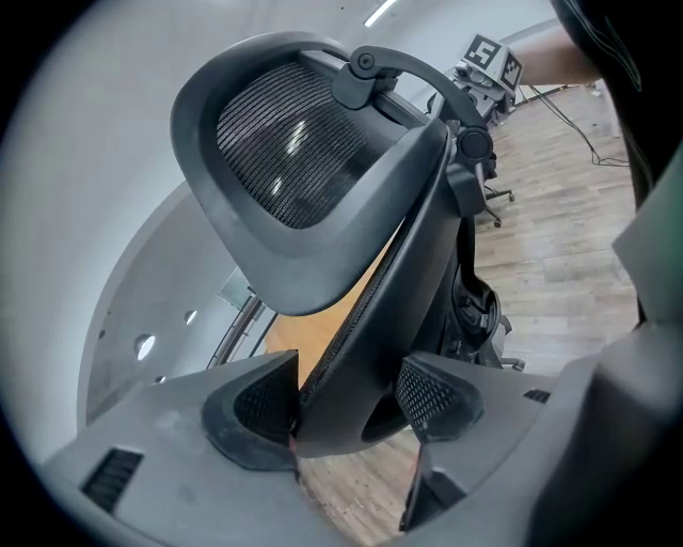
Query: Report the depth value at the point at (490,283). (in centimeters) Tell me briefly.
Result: The range from the camera to the point at (490,283) is 90.5 centimeters.
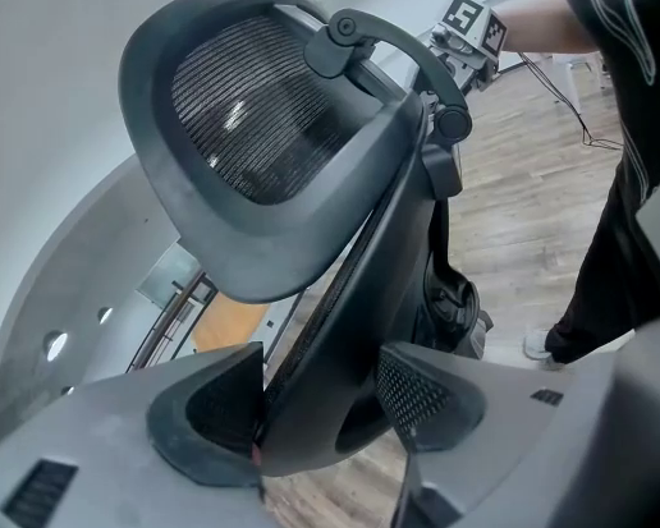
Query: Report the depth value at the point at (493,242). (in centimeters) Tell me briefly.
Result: The range from the camera to the point at (493,242) is 105.7 centimeters.
